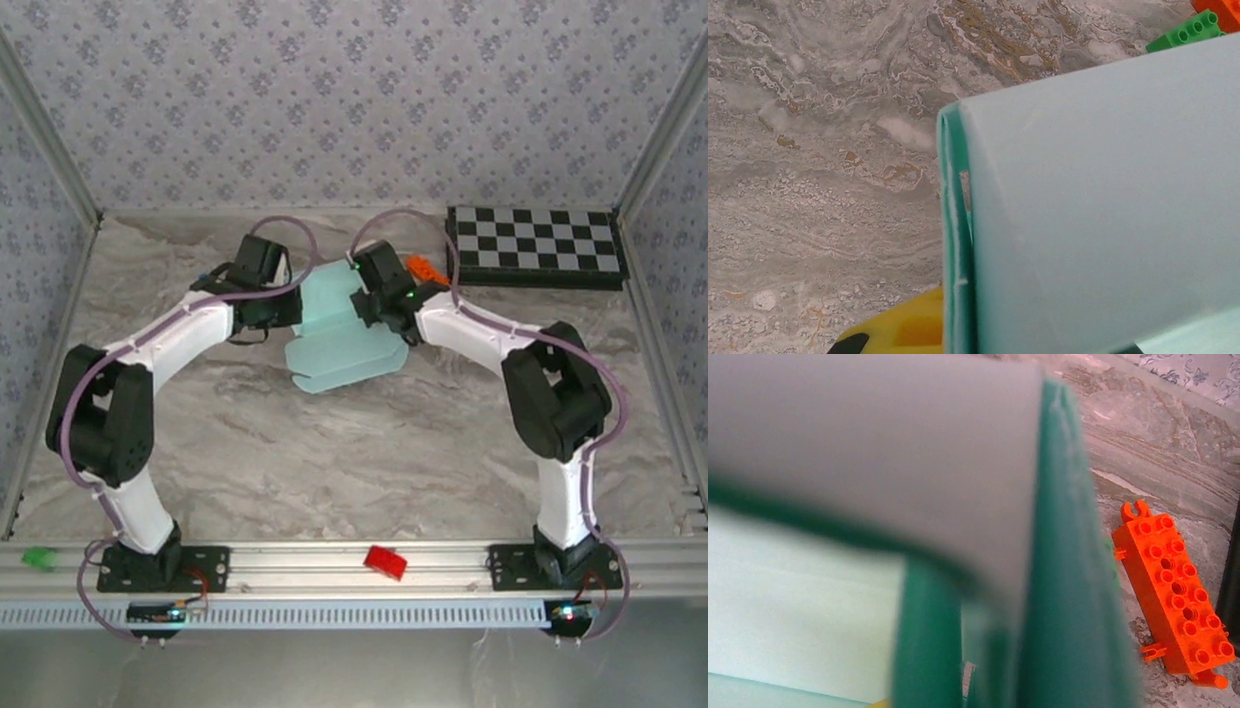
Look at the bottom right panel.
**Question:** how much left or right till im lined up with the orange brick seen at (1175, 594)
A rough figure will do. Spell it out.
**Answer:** right: thirteen centimetres

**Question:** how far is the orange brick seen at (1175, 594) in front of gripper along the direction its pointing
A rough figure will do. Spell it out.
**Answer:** eleven centimetres

